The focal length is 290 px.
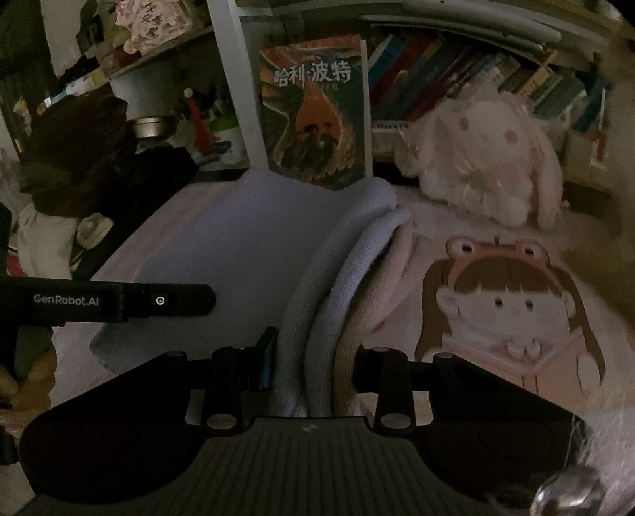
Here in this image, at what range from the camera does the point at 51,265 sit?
397 millimetres

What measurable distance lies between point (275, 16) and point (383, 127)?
303 mm

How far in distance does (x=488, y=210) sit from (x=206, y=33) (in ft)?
1.788

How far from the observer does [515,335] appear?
8.41 inches

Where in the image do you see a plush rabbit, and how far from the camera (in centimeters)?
(484,159), 29.0 centimeters

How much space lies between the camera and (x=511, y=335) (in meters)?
0.214

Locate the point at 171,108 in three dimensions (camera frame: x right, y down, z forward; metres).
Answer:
(-0.383, -0.442, 0.690)

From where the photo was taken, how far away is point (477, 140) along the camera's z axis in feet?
0.936

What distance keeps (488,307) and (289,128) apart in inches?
13.94

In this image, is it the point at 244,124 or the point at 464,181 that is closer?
the point at 464,181

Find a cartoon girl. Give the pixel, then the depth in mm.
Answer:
(508,314), 231 mm

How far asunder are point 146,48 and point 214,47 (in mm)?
306

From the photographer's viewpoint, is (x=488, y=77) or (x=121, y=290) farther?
(x=488, y=77)

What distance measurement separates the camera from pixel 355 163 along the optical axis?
383 mm

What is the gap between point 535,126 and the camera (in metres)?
0.243

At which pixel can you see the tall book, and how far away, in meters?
(318, 111), 0.370 meters

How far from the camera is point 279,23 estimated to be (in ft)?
1.611

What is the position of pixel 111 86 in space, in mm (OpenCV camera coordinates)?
(-487, -445, 518)

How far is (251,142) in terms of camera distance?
46.3cm
